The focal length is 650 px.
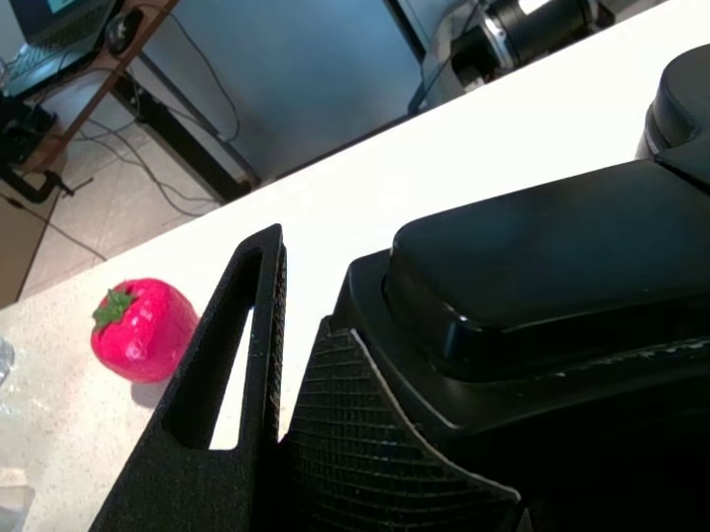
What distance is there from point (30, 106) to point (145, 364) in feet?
2.778

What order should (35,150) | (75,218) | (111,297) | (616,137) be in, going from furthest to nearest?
(75,218) > (35,150) > (111,297) > (616,137)

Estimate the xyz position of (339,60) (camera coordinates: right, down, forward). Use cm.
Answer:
(-4.7, -56.0, 177.1)

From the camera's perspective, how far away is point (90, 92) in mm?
1108

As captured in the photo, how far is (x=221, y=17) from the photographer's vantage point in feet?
5.426

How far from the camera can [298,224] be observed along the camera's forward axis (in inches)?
19.63

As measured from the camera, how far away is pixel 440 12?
168.8cm

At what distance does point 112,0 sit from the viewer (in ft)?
4.093

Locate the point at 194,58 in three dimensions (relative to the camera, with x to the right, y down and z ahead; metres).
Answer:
(-0.434, -0.556, 1.714)

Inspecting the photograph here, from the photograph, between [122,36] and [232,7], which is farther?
[232,7]

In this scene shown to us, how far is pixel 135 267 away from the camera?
1.926 feet

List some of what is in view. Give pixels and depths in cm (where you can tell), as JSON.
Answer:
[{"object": "red strawberry toy", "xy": [140, 330], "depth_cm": 44.2}, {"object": "kettle", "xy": [623, 255]}]

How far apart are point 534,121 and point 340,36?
1392 millimetres

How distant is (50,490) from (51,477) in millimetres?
10

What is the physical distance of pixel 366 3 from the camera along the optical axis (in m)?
1.652

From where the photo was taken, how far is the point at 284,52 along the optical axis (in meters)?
1.745

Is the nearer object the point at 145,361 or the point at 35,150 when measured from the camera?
the point at 145,361

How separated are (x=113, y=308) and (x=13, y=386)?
0.214 metres
